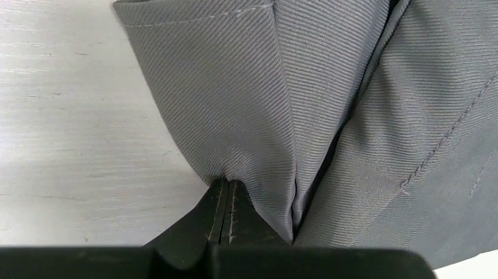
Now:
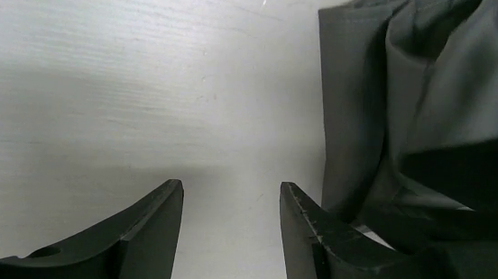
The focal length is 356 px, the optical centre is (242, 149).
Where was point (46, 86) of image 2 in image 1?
out of view
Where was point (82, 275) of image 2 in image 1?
on the gripper
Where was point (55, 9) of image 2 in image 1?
out of view
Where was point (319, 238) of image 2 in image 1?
on the gripper
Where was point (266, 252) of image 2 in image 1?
out of view
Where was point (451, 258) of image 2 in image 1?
on the gripper
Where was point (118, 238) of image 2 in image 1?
on the gripper
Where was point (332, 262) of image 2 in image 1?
on the gripper
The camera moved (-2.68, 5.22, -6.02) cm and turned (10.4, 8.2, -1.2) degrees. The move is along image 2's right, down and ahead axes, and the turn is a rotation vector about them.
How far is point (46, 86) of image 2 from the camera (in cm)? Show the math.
Same point in image 1: out of view, so can't triangulate
Estimated depth ≈ 15.4 cm
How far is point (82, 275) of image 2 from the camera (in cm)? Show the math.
Same point in image 1: it moves with the camera, so can't triangulate
Estimated depth ≈ 6.0 cm
